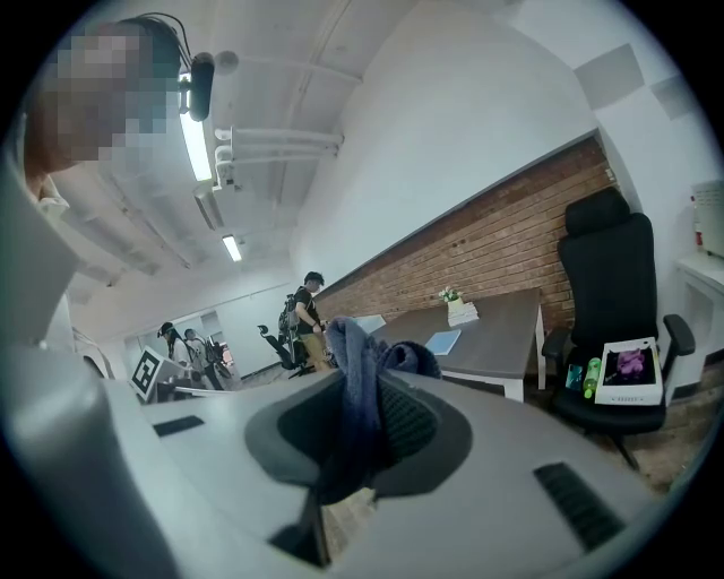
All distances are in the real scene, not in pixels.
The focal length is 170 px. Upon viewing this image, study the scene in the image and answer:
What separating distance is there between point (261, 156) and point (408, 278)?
2.002 metres

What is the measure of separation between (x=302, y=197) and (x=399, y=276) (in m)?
2.323

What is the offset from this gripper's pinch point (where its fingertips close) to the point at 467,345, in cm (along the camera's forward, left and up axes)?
(52.6, -45.0, -19.5)

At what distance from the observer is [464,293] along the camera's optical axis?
48.25 inches

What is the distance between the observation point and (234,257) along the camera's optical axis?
3213 mm

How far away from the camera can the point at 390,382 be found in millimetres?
83

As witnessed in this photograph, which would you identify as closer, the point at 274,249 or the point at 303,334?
the point at 303,334

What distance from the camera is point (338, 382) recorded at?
0.087 m

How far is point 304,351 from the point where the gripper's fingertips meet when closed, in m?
2.412

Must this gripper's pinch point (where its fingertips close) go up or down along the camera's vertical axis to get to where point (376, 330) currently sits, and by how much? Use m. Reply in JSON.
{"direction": "down", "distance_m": 0.333}

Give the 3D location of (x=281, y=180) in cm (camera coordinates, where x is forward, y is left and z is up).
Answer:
(219.7, 124.5, 162.4)

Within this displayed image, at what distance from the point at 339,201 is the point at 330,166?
1.644 feet

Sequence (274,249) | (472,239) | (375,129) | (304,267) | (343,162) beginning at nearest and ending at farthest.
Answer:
(472,239) → (375,129) → (343,162) → (304,267) → (274,249)

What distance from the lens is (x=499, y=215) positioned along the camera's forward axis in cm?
86.2

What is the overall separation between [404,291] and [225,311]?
440.1 cm

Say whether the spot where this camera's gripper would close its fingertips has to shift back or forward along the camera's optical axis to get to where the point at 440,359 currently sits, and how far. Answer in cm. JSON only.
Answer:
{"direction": "forward", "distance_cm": 52.6}

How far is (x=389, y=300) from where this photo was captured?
6.529 ft

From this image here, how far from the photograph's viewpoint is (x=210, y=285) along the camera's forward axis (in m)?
3.512

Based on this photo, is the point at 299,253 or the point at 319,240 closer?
the point at 319,240

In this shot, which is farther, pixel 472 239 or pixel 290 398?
pixel 472 239

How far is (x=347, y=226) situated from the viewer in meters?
1.977

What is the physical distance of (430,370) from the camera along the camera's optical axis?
10.9 centimetres

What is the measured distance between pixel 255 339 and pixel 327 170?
13.605 ft

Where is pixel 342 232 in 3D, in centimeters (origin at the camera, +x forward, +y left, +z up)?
(211.8, 26.6, 70.2)

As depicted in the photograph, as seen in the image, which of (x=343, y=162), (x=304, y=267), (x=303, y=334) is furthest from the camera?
(x=304, y=267)

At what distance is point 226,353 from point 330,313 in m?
3.102

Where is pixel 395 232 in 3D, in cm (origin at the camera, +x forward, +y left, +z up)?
(143.7, -28.4, 47.9)
